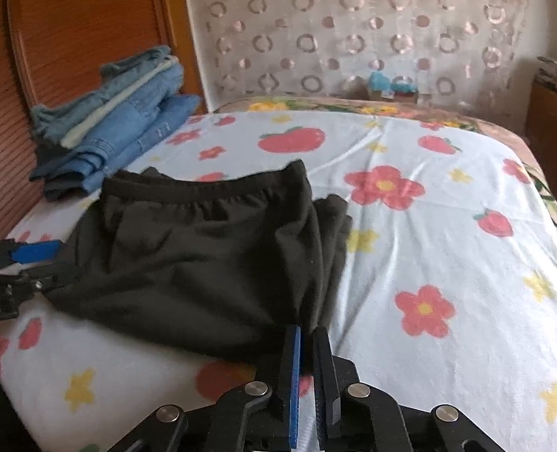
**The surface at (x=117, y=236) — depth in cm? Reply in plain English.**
Roughly 17.9 centimeters.

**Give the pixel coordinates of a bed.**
(x=473, y=238)

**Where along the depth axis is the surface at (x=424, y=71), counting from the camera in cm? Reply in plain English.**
149.5 centimeters.

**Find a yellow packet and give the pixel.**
No yellow packet in view, so I can't say.

